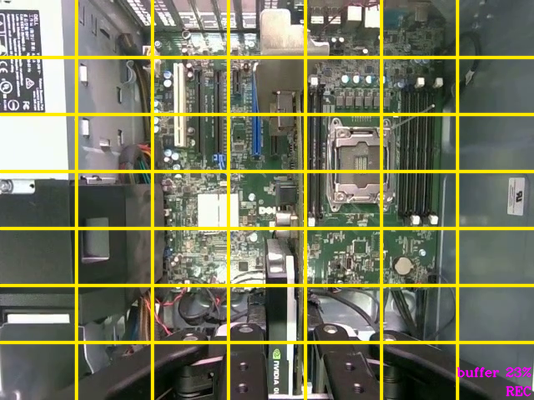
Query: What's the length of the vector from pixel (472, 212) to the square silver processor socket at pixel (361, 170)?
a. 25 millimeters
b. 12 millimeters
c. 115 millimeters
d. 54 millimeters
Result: c
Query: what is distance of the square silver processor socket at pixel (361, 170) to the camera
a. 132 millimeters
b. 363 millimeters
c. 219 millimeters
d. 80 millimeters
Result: b
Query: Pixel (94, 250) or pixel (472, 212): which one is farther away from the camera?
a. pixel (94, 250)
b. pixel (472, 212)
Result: b
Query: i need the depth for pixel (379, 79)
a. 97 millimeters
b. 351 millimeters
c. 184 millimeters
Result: b
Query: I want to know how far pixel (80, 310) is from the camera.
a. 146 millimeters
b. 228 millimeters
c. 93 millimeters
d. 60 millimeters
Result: b
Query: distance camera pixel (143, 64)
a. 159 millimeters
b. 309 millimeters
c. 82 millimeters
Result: b
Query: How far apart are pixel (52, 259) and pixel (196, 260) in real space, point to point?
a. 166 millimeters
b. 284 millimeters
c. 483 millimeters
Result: a
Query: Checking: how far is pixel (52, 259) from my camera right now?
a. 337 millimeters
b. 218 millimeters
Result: b
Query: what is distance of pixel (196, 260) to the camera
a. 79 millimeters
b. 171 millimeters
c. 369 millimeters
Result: c
